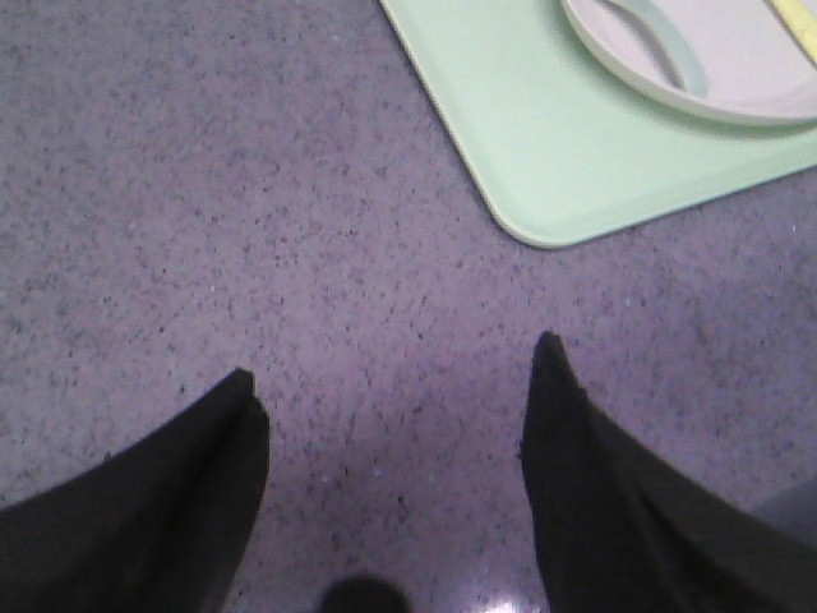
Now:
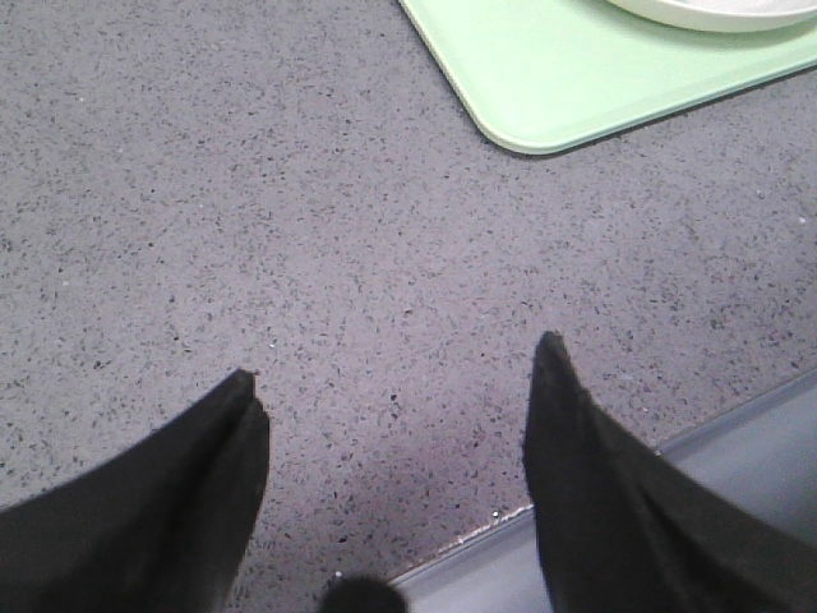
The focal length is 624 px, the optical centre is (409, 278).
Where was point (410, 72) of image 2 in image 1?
[426, 149]
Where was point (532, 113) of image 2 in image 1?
[547, 199]
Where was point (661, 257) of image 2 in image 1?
[670, 359]
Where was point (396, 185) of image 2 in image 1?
[409, 273]
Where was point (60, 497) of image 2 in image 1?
on the gripper
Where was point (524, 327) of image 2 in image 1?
hidden
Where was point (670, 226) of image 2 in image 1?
[680, 327]
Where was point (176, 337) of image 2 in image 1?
hidden
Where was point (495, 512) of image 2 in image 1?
out of view
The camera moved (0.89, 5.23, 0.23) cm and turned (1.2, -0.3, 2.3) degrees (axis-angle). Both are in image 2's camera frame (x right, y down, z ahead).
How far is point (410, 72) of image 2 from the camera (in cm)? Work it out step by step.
In image 1: (426, 149)
Lens distortion: small
Corrected for the turn = (426, 149) rotated by (-1.2, 0.3, -2.3) degrees = (424, 162)
Parallax in y = 162 - 72 = 90 px
Pixels from centre = 162 - 278 = -116 px
Depth = (focal length * move down - pixels from centre * move ahead) / parallax = (624 * 5.23 - (-116) * 0.23) / 90 = (3263.52 - (-26.68)) / 90 = 3290.2 / 90 = 36.6 cm
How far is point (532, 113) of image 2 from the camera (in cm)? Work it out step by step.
In image 1: (547, 199)
Lens distortion: small
Corrected for the turn = (547, 199) rotated by (-1.2, 0.3, -2.3) degrees = (547, 207)
Parallax in y = 207 - 113 = 94 px
Pixels from centre = 207 - 278 = -71 px
Depth = (focal length * move down - pixels from centre * move ahead) / parallax = (624 * 5.23 - (-71) * 0.23) / 94 = (3263.52 - (-16.33)) / 94 = 3279.85 / 94 = 34.9 cm
